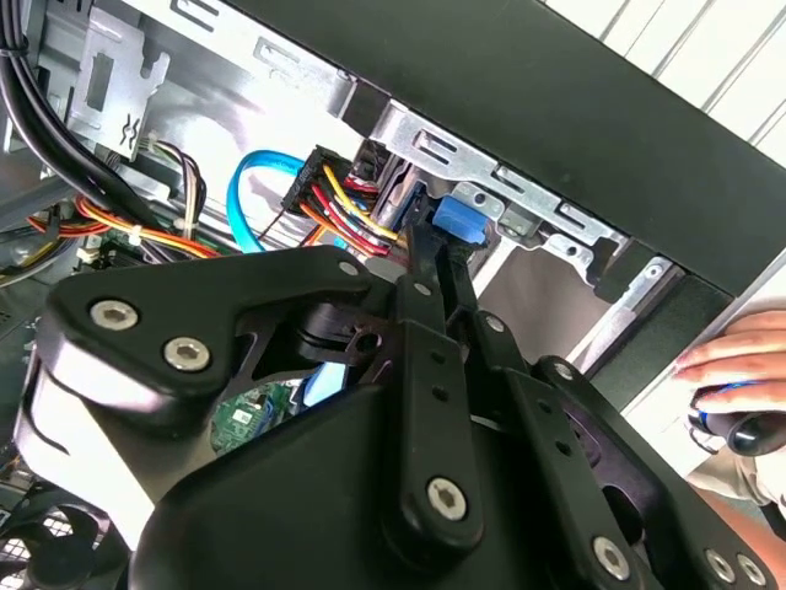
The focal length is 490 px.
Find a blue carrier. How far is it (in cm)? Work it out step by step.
Location: (455, 221)
Edges: (437, 208), (485, 233)
Size in pixels = sqrt((485 - 437)^2 + (233 - 208)^2) = 54 px
Real size: about 1.7 cm
Depth = focal length * real size / size in pixels = 490 * 1.7 / 54 = 15.4 cm
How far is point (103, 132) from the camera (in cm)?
24.0
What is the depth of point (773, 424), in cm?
33.7
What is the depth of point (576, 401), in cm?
10.7
